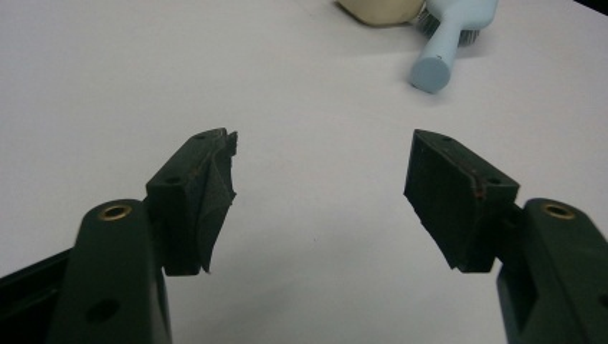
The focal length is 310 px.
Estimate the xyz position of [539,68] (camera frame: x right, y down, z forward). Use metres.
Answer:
(0.251, -0.111, 0.329)

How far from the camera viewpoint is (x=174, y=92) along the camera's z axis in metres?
0.206

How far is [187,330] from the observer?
0.116 metres

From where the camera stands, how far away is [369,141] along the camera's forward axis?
205 millimetres

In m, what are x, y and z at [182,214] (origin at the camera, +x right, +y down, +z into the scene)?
(-0.030, 0.010, 0.076)

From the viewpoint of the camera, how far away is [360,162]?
0.190 meters

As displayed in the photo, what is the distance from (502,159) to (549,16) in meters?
0.402

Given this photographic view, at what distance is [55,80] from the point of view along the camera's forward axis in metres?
0.195

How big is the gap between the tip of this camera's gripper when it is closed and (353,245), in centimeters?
6.2

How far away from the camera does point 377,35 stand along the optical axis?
0.318 metres

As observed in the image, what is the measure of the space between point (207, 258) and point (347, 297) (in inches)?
2.86

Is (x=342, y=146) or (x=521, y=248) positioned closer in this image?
(x=521, y=248)

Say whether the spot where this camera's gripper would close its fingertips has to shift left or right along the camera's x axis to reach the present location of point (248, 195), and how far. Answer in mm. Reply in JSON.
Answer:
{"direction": "left", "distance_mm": 33}

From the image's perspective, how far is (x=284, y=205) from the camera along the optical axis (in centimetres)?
16.0

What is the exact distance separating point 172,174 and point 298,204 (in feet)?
0.296

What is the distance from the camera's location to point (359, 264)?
14.5 cm

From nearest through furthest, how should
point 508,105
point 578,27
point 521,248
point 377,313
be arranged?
point 521,248, point 377,313, point 508,105, point 578,27

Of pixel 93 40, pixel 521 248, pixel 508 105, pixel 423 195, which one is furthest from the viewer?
pixel 508 105

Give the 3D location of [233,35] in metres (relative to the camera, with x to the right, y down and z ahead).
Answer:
(-0.062, -0.120, 0.270)

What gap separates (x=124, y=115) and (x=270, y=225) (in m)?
0.114

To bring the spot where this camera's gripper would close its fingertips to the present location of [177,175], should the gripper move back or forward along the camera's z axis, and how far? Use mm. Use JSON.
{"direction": "back", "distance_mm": 29}

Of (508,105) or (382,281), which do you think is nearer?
(382,281)

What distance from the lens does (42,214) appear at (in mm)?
136

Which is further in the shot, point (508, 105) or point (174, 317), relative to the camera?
point (508, 105)

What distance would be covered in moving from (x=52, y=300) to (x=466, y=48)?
387mm

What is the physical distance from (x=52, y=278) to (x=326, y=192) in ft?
0.407

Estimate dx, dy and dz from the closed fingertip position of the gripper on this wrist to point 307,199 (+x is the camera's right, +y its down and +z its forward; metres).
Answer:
(-0.003, 0.019, 0.057)
